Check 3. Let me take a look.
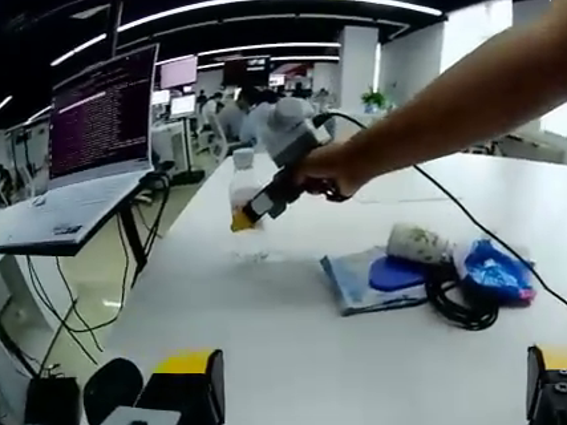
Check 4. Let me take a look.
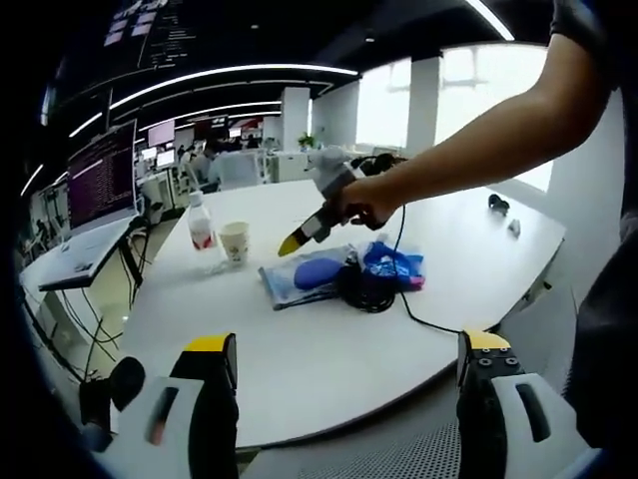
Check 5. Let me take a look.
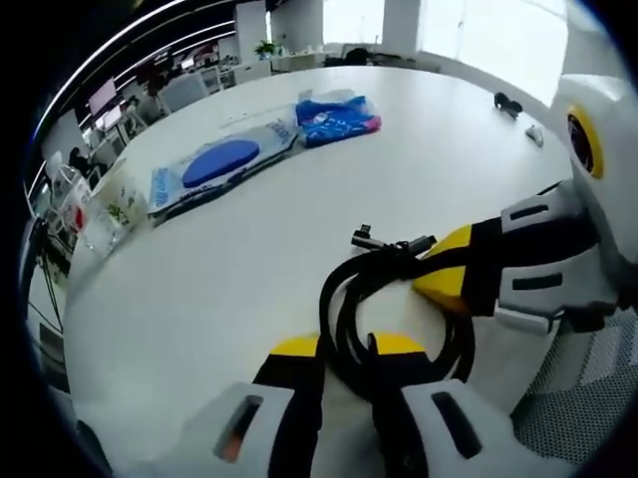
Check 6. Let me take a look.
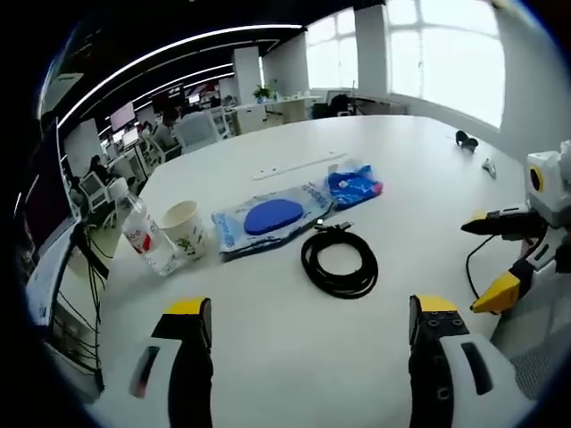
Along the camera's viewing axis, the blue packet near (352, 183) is 38.7 centimetres out.
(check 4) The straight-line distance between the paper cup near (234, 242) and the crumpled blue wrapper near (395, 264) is 33.0 centimetres.
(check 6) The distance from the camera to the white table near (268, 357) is 16.8 centimetres.
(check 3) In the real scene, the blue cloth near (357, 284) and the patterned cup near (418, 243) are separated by 10.5 centimetres, point to point.
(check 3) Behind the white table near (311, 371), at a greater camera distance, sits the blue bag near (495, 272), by 4.3 centimetres.
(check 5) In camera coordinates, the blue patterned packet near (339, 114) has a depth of 27.7 centimetres.
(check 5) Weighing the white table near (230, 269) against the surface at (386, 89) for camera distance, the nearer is the white table near (230, 269).
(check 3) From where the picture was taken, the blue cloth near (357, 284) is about 36.5 centimetres away.
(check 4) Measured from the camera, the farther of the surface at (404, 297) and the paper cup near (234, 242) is the paper cup near (234, 242).
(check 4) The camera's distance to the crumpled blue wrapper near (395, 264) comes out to 38.8 centimetres.
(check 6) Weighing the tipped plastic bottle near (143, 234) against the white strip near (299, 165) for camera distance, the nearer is the tipped plastic bottle.
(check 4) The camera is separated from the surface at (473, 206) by 90.2 centimetres.
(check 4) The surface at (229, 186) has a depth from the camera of 216.9 centimetres.
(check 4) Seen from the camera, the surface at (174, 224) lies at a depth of 275.5 centimetres.
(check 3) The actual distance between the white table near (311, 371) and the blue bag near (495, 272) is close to 28.4 centimetres.
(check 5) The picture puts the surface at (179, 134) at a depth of 35.8 centimetres.
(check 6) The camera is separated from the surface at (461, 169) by 49.2 centimetres.
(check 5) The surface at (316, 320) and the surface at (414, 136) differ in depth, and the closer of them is the surface at (316, 320).
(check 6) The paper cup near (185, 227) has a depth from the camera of 23.8 centimetres.
